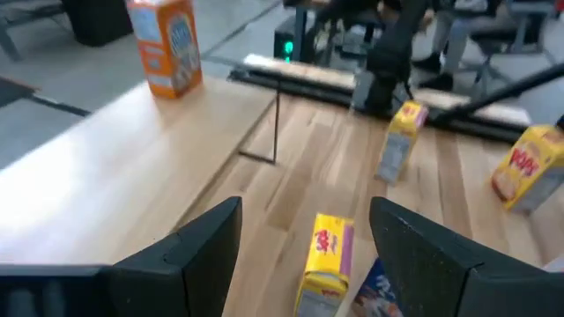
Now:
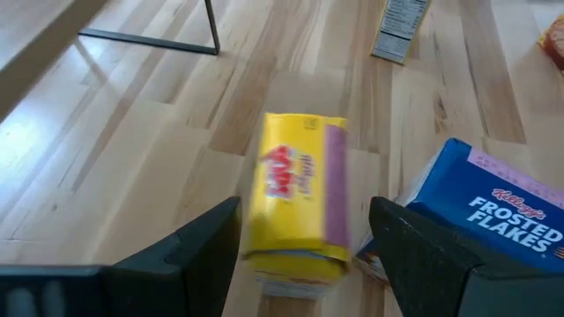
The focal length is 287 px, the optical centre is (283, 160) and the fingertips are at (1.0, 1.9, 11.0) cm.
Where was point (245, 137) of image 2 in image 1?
[288, 219]
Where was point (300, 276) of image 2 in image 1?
[325, 288]
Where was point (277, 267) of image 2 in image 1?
[316, 281]
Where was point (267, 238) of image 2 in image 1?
[313, 267]
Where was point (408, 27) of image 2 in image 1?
[396, 164]
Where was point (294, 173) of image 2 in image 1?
[329, 242]
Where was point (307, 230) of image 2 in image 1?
[332, 266]
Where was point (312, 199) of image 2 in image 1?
[336, 254]
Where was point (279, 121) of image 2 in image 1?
[323, 217]
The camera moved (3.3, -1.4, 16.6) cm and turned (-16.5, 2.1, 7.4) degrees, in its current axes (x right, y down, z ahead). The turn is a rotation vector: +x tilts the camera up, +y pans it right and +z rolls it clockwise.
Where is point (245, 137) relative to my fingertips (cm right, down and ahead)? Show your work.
Same point in image 1: (288, 219)
Lens distortion: small
Without the rotation = (288, 219) rotated by (16.5, -2.1, -7.4) degrees = (280, 135)
Disparity in x = 280 - 245 = 35 px
Pixels from centre = 280 - 283 = -3 px
Depth = (focal length · move right - pixels from centre · move ahead) / disparity = (287 · 3.3 - (-3) · 16.6) / 35 = (947.1 - (-49.8)) / 35 = 996.9 / 35 = 28.5 cm
Right of the camera = (x - centre x) · depth / focal length = (245 - 283) · 28.5 / 287 = -3.8 cm
Down from the camera = (y - centre y) · depth / focal length = (137 - 160) · 28.5 / 287 = -2.3 cm
Offset = (right, down, depth) - fingertips = (-3.8, -2.3, 28.5) - (1.0, 1.9, 11.0) = (-4.8, -4.2, 17.5) cm
Would closing now pinch that exact spot? no
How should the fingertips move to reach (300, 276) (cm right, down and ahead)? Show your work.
Same point in image 1: (325, 288)
Lens distortion: small
Without the rotation = (325, 288) rotated by (16.5, -2.1, -7.4) degrees = (321, 193)
Disparity in y = 193 - 276 = -83 px
Pixels from centre = 193 - 160 = 33 px
Depth = (focal length · move down - pixels from centre · move ahead) / disparity = (287 · (-1.4) - 33 · 16.6) / (-83) = (-401.8 - 547.8) / (-83) = -949.6 / (-83) = 11.4 cm
Right of the camera = (x - centre x) · depth / focal length = (300 - 283) · 11.4 / 287 = 0.7 cm
Down from the camera = (y - centre y) · depth / focal length = (276 - 160) · 11.4 / 287 = 4.6 cm
Offset = (right, down, depth) - fingertips = (0.7, 4.6, 11.4) - (1.0, 1.9, 11.0) = (-0.3, 2.7, 0.4) cm
Would closing now pinch that exact spot? no
